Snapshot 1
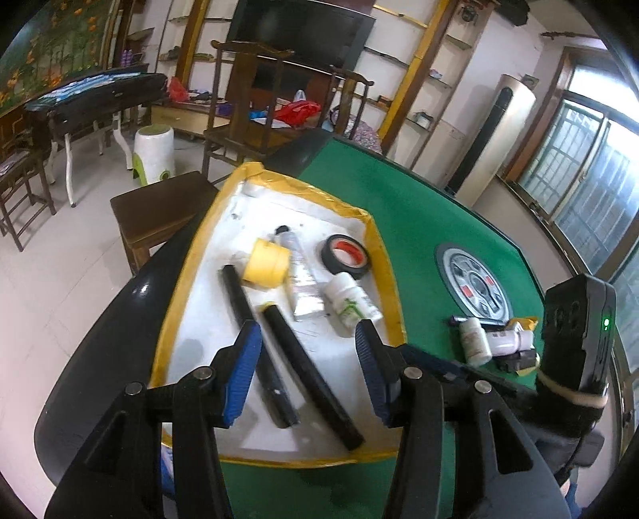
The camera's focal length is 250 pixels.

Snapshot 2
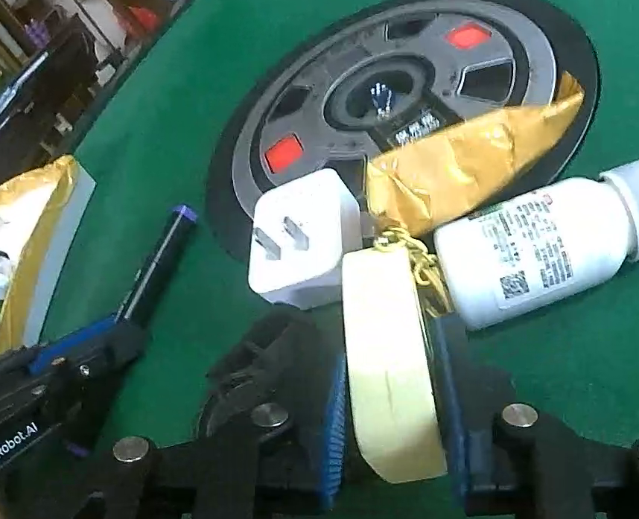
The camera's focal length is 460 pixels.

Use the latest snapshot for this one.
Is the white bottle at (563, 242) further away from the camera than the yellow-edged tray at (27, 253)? No.
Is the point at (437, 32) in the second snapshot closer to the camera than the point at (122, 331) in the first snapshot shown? No.
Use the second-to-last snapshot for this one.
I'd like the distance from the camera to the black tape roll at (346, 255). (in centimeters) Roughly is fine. About 28 centimeters.
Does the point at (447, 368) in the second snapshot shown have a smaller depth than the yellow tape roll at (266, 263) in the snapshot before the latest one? Yes.
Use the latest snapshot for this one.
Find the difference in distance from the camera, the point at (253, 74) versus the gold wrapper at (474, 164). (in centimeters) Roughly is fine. About 18 centimeters.
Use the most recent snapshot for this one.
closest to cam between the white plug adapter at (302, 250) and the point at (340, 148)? The white plug adapter at (302, 250).
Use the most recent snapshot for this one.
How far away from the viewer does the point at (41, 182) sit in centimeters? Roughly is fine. About 36 centimeters.
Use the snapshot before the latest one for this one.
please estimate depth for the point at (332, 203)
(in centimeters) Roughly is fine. About 30 centimeters.
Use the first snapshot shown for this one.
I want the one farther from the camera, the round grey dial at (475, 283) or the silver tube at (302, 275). The round grey dial.
